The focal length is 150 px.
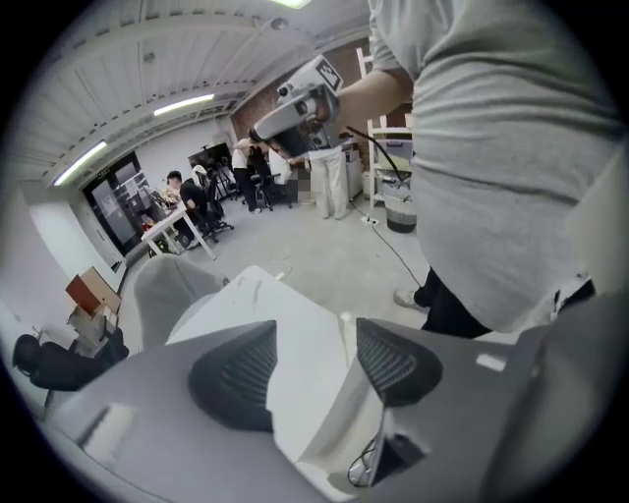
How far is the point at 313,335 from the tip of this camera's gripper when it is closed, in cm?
12.1

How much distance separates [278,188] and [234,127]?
3.572 meters

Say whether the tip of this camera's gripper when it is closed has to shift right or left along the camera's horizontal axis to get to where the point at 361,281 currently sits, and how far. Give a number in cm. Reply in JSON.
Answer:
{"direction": "right", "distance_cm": 34.6}

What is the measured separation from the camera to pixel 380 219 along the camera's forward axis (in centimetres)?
179.7

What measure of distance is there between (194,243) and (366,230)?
270.4 cm

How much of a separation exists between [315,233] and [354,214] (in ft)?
2.061

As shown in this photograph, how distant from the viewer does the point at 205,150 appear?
325.3 cm

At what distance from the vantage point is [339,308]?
1020 mm

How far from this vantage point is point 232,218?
2807 millimetres

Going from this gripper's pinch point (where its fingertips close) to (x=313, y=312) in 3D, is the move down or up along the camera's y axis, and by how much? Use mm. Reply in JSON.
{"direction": "down", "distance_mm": 52}

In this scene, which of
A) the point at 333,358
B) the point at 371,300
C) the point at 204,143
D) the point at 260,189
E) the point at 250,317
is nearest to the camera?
the point at 333,358

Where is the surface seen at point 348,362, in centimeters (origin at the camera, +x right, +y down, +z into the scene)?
(4.1, 15.1, 16.7)

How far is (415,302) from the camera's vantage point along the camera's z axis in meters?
0.842

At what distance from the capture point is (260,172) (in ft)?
7.298

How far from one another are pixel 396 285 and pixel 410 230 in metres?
0.748

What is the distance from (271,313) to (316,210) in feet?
7.115

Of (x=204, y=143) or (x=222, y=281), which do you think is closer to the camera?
(x=222, y=281)

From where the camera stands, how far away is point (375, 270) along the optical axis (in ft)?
4.001

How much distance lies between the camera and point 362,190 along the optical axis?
252.0cm

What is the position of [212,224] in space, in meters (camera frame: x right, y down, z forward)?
(-1.735, -0.396, 2.138)

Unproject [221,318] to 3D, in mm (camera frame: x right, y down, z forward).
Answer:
(-187, 138, 244)

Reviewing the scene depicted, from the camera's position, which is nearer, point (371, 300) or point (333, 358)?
point (333, 358)

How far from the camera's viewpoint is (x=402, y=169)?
1400 millimetres

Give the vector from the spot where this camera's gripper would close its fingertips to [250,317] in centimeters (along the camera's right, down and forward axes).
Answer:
(-13.0, 7.2, 12.9)

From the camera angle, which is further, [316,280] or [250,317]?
[316,280]

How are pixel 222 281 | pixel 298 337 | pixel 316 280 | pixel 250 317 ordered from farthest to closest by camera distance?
pixel 316 280 > pixel 222 281 > pixel 250 317 > pixel 298 337

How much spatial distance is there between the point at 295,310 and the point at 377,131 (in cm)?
197.3
